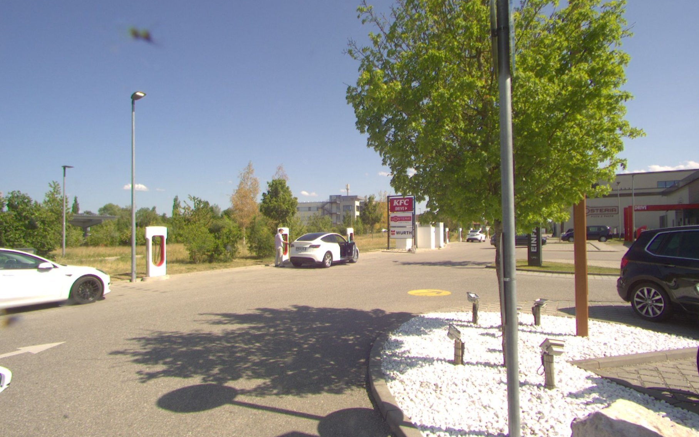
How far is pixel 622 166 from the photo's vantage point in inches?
131

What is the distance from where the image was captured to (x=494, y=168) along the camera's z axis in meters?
3.53

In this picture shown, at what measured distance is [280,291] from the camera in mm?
10294

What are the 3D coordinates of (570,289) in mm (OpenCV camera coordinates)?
(5687, 1764, 9790)

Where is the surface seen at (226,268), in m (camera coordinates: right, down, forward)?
(-5.38, 2.10, 16.43)

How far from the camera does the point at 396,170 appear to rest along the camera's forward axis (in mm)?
4656

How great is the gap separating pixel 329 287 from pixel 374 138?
7.72 meters

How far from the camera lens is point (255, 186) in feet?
146

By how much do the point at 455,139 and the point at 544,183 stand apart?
93 centimetres

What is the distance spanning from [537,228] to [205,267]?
48.8 feet

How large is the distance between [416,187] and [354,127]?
961 mm

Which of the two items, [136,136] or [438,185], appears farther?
[136,136]

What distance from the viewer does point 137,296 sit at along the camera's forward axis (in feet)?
32.3

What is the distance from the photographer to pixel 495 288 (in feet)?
32.5

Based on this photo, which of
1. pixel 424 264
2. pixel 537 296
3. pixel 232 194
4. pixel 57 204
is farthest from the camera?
pixel 232 194

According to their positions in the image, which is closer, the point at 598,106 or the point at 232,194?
the point at 598,106

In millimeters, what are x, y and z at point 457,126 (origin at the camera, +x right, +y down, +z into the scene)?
(975, -798, 3442)

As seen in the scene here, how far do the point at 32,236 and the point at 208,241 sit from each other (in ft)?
22.4

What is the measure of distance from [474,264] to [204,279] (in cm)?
1160

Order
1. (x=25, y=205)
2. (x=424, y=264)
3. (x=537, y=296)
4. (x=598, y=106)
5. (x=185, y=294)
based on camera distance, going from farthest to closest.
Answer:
(x=424, y=264) → (x=25, y=205) → (x=185, y=294) → (x=537, y=296) → (x=598, y=106)

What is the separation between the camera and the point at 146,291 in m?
10.7

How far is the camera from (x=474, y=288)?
995 centimetres
